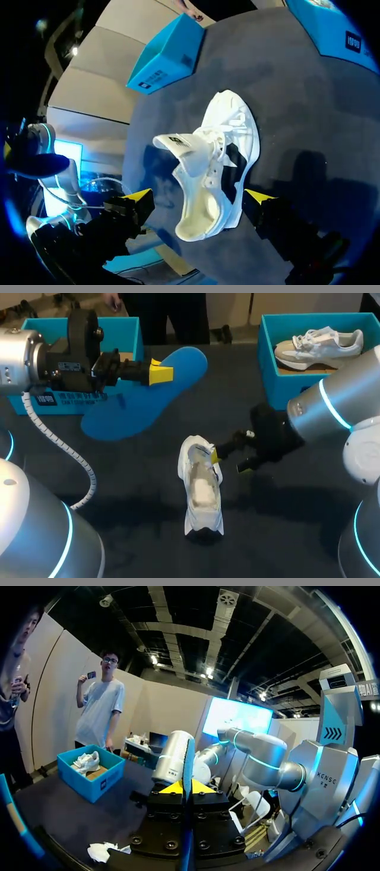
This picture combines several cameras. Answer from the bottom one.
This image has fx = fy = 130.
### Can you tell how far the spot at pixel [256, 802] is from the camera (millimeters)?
1044

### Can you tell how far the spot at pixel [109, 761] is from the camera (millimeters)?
747

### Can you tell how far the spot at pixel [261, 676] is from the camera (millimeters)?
4647

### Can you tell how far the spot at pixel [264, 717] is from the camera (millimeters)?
1519

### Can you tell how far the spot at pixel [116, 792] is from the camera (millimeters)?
571

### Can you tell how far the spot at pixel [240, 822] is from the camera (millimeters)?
1564

